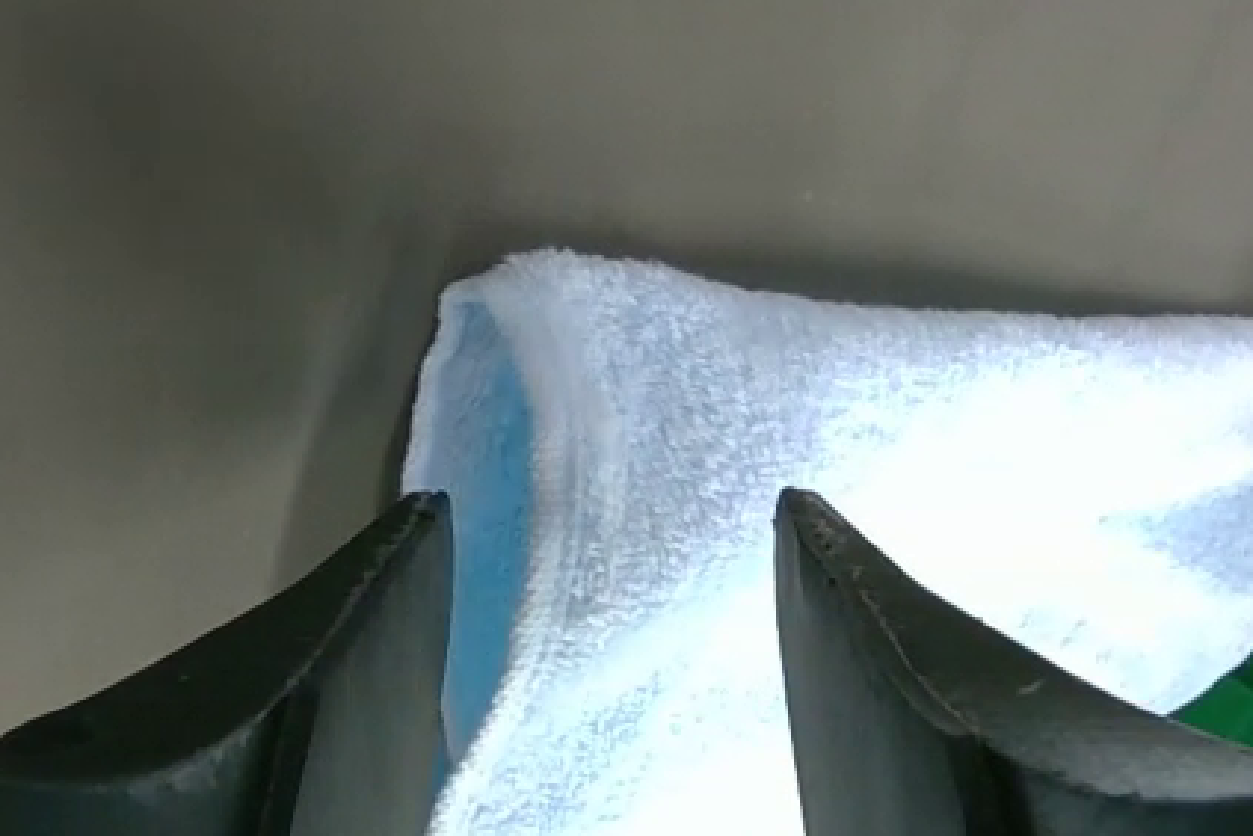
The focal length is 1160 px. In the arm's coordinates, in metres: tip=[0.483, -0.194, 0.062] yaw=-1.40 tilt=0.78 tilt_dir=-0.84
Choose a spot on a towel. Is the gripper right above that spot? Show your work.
Towel: pixel (1103, 487)
Spot straight below the gripper: (530, 463)
Error right in the image: about 0.177 m
Error up in the image: about -0.079 m
Image right, in the arm's axes = (cos(yaw), sin(yaw)) = (cos(-1.40), sin(-1.40)) = (0.170, -0.985)
Image up, in the arm's axes = (-sin(yaw), cos(yaw)) = (0.985, 0.170)
Move = error right * image right + error up * image up = 0.177 * (0.170, -0.985) + (-0.079) * (0.985, 0.170) = (-0.048, -0.188) m
New position = tip + move = (0.483, -0.194) + (-0.048, -0.188) = (0.435, -0.382) m
Length of the move = sqrt((-0.048)^2 + (-0.188)^2) = 0.194 m
Lined up (within 0.02 m)? 0.194 >= 0.02, so no
